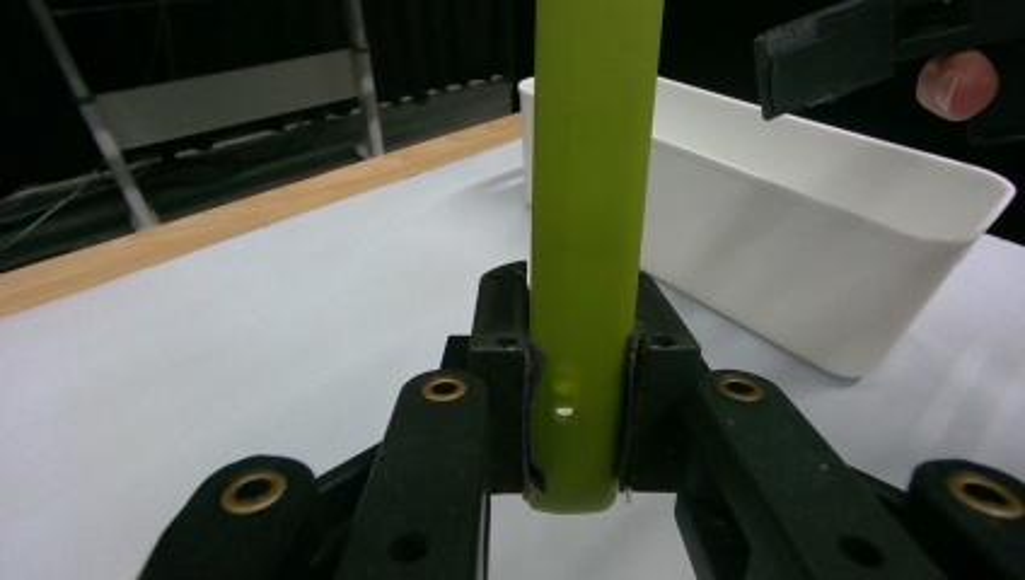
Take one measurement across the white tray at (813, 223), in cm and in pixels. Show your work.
Actual span ≈ 13.3 cm
Edges: (778, 342), (838, 130)
Span in the image = √((838 − 778)² + (342 − 130)²) = 220 px
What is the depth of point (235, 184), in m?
1.78
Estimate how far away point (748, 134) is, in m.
0.35
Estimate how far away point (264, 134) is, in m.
2.08
